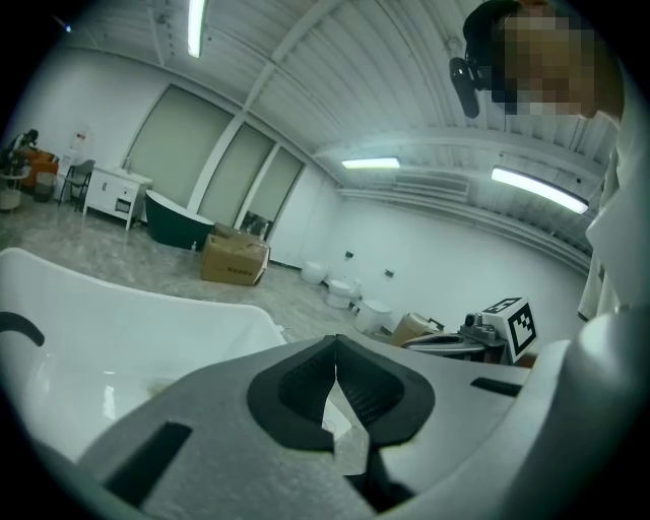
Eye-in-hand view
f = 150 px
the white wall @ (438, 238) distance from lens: 2.54 meters
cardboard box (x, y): (233, 259)
